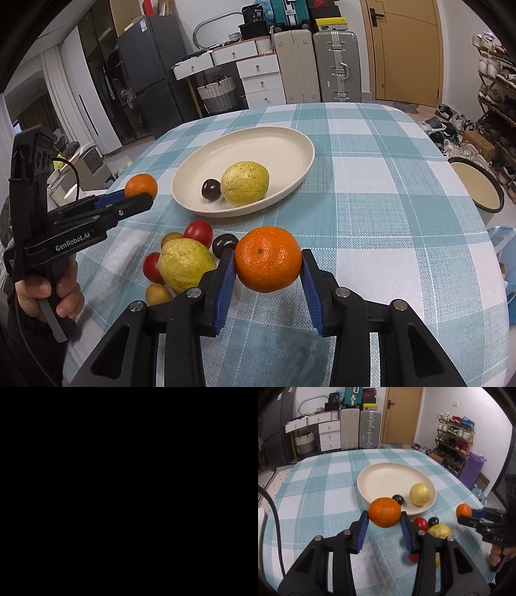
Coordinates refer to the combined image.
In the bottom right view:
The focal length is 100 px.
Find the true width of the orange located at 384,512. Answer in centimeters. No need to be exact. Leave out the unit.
4
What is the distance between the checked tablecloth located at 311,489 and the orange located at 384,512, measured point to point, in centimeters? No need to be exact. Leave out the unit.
23
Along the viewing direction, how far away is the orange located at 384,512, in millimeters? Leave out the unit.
105
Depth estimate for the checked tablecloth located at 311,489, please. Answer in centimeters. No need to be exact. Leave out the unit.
21
